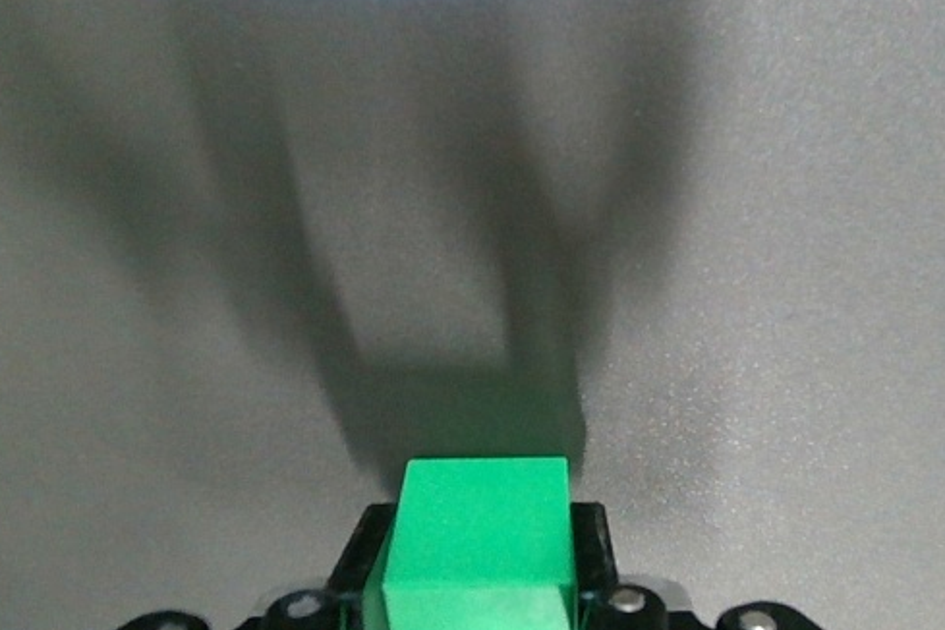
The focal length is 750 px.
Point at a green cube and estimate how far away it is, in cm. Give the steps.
Position in the image: (478, 586)
Edge pixels: (383, 581), (574, 581)
Size in the image = 574 - 383 = 191 px
True size ≈ 3.4 cm
Depth = focal length * true size / size in the image = 750 * 3.4 / 191 = 13.4 cm
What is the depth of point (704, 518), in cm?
16.8
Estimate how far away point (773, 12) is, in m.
0.12
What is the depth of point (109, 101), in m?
0.13
